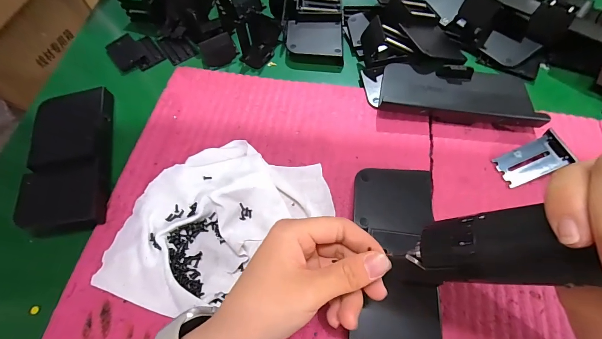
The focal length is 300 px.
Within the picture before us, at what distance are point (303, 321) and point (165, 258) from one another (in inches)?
5.69

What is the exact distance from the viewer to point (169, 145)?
0.325 metres

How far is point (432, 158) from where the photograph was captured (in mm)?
311

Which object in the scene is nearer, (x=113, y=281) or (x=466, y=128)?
(x=113, y=281)

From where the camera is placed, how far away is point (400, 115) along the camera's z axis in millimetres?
333

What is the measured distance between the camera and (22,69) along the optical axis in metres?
1.095

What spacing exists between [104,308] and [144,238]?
6.4 cm

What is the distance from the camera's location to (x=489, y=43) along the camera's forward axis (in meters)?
0.372

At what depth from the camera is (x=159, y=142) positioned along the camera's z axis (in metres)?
0.326

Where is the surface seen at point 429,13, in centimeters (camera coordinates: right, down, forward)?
(16.4, -19.9, 38.3)

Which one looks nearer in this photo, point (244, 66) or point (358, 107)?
point (358, 107)

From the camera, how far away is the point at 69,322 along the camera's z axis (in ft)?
0.820

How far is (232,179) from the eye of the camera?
0.288m

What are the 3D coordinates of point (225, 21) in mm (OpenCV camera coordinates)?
(-97, -191, 387)

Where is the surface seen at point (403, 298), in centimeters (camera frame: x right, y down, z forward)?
(8.2, 10.3, 23.9)

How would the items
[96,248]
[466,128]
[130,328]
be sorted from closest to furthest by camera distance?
[130,328] < [96,248] < [466,128]

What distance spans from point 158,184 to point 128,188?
0.034 meters

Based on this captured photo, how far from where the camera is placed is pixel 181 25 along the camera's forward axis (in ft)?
1.338

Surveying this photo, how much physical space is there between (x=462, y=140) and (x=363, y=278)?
0.208 m

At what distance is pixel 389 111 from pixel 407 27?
10.6 centimetres

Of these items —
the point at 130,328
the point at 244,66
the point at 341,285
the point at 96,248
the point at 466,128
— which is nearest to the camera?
the point at 341,285

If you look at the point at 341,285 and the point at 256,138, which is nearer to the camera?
the point at 341,285

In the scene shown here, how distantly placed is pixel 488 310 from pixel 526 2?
0.374 metres
